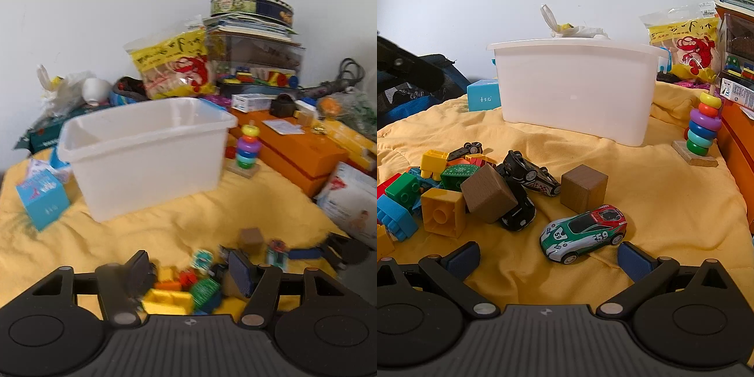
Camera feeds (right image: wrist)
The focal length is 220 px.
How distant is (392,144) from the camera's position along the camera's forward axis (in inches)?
10.01

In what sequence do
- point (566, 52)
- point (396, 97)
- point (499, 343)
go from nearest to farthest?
point (499, 343) → point (566, 52) → point (396, 97)

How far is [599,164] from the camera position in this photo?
22.6 cm

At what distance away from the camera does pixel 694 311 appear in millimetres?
47

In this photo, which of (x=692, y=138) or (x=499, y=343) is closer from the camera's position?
(x=499, y=343)

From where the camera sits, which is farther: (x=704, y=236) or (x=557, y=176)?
(x=557, y=176)

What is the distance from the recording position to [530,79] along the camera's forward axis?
0.273 metres

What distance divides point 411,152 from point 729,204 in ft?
1.263

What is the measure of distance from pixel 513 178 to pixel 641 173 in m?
0.133

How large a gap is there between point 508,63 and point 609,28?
1.728 ft

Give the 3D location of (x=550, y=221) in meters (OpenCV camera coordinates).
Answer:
(-0.011, 0.024, 0.158)

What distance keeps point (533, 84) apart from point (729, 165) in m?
0.312

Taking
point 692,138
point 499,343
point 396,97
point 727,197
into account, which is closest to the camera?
point 499,343

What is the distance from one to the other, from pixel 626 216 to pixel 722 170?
189mm

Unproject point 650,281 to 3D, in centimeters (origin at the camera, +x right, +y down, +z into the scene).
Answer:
(3.2, 3.4, 7.0)

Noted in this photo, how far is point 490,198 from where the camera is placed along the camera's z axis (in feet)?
0.443

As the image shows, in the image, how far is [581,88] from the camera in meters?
0.255

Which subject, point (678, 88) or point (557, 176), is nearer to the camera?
point (557, 176)

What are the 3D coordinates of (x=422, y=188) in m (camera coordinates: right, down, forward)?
(-0.128, -0.001, 0.164)

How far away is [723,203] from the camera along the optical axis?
0.171 meters

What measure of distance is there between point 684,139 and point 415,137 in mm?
430

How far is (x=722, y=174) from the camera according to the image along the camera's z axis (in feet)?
0.732

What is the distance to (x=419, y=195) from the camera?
16.1 centimetres
